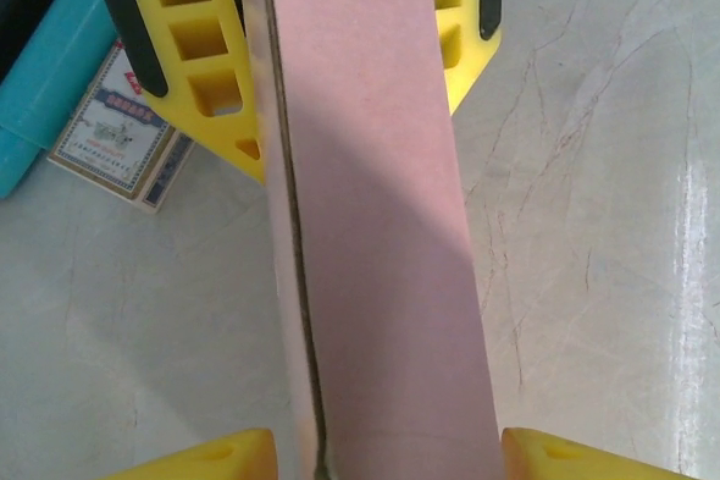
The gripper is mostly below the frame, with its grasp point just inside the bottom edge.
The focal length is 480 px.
Operator: What lateral offset do the fingertips have to make up to be aligned with the small printed card pack?
Robot: 13.3 centimetres left, more or less.
Operator: How far ahead of the fingertips, along the gripper's axis, is the small printed card pack?
Robot: 17.7 centimetres in the pointing direction.
Operator: Vertically, in the tool's frame, how far is it from the tool tip's line to the paper box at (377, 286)?
Robot: Roughly 3.8 centimetres up.
